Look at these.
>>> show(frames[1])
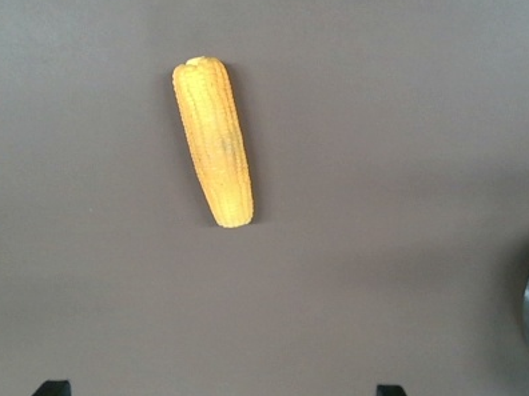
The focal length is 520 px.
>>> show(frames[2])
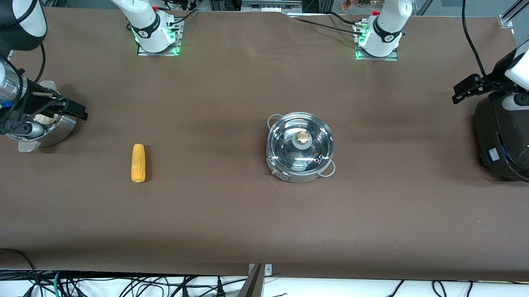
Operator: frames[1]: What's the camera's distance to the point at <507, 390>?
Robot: 560 mm.
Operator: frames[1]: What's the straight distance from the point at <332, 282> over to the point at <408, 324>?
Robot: 95 mm.
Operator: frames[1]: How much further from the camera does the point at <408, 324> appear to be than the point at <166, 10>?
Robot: 72 mm.
